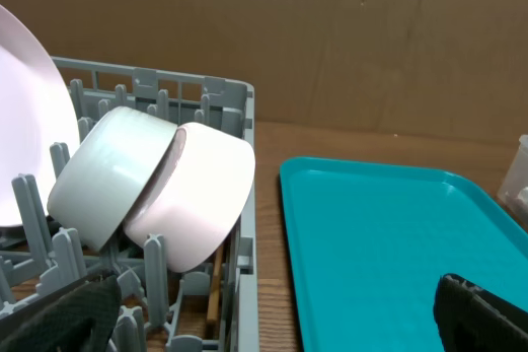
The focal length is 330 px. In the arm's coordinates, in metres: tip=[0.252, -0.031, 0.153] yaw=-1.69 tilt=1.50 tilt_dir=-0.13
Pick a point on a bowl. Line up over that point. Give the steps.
Bowl: pixel (110, 185)
Where the gripper would land: below the picture
Error right in the picture ≈ -0.100 m
Error up in the picture ≈ 0.111 m
Picture right, in the arm's axes = (cos(yaw), sin(yaw)) = (cos(-1.69), sin(-1.69)) = (-0.119, -0.993)
Picture up, in the arm's axes = (-sin(yaw), cos(yaw)) = (0.993, -0.119)
Move = error right × picture right + error up × picture up = -0.100 × (-0.119, -0.993) + 0.111 × (0.993, -0.119) = (0.122, 0.086) m
New position = tip + move = (0.252, -0.031) + (0.122, 0.086) = (0.374, 0.055) m
Length of the move = √(0.122² + 0.086²) = 0.149 m
Lined up to begin with (within 0.02 m)? 0.149 ≥ 0.02, so no
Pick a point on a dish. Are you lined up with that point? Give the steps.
Dish: pixel (202, 194)
Where the gripper would land: below the picture
Error right in the picture ≈ -0.042 m
Error up in the picture ≈ 0.114 m
Picture right, in the arm's axes = (cos(yaw), sin(yaw)) = (cos(-1.69), sin(-1.69)) = (-0.119, -0.993)
Picture up, in the arm's axes = (-sin(yaw), cos(yaw)) = (0.993, -0.119)
Move = error right × picture right + error up × picture up = -0.042 × (-0.119, -0.993) + 0.114 × (0.993, -0.119) = (0.118, 0.028) m
New position = tip + move = (0.252, -0.031) + (0.118, 0.028) = (0.370, -0.003) m
Length of the move = √(0.118² + 0.028²) = 0.121 m
Lined up (within 0.02 m)? 0.121 ≥ 0.02, so no
